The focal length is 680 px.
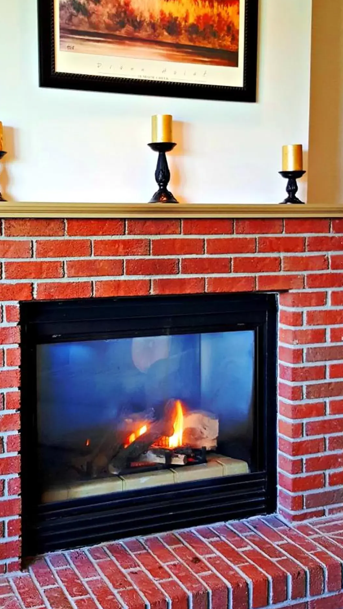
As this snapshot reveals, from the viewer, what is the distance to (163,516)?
92.2 inches

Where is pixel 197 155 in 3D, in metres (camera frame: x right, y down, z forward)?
(0.09, -0.51, 2.31)

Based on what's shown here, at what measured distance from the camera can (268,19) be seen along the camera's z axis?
237cm

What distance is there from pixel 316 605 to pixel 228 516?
429mm

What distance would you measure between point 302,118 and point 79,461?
1.45 meters

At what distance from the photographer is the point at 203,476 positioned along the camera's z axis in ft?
7.98

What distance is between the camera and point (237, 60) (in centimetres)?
233

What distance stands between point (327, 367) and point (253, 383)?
271 mm

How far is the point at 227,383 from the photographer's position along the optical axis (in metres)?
2.48

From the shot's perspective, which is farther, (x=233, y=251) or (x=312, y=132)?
(x=312, y=132)

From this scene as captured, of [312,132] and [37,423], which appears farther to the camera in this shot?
[312,132]

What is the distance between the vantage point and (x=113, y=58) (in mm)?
2164

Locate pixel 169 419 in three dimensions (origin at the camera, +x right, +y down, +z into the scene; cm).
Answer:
(-1, 41, 244)

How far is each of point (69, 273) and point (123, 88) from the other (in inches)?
25.2

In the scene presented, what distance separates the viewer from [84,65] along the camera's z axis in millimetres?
2130

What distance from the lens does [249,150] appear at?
2.38 metres

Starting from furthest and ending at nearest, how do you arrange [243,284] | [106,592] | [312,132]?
[312,132], [243,284], [106,592]

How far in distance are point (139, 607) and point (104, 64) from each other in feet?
5.36

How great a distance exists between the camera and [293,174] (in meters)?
2.36

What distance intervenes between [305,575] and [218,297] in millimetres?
917

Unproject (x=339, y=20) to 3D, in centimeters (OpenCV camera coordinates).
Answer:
(71, -121, 287)

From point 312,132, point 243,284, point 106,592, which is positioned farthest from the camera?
point 312,132

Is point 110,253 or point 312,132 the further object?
point 312,132
